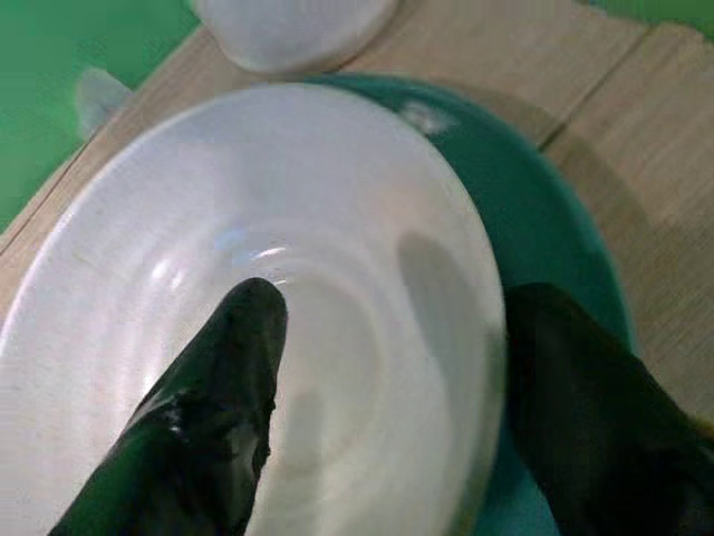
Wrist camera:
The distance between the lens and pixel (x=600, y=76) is 6.3 in.
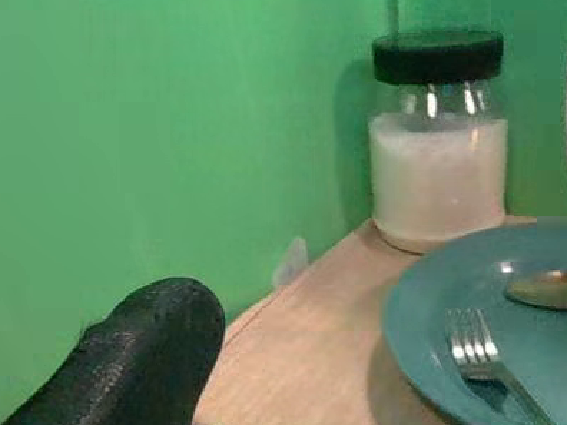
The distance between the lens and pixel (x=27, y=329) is 11.1 in.
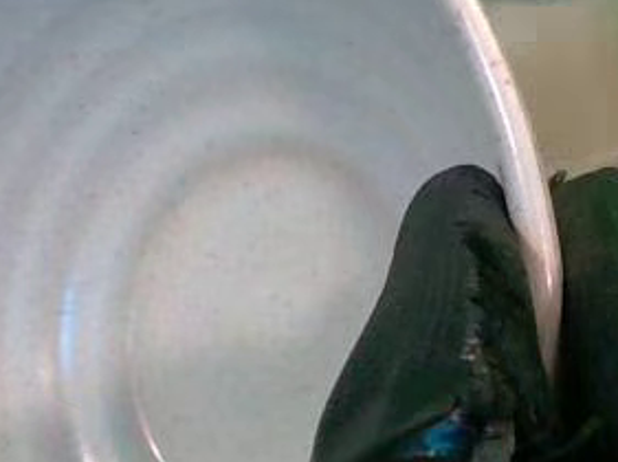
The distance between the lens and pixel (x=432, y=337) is 2.6 in.
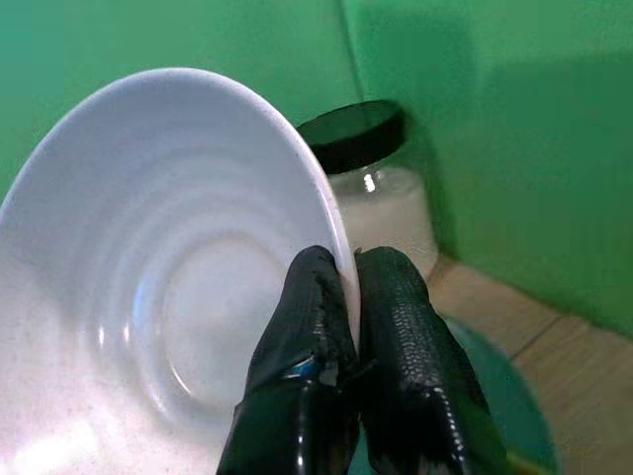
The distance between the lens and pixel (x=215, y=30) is 13.0 in.
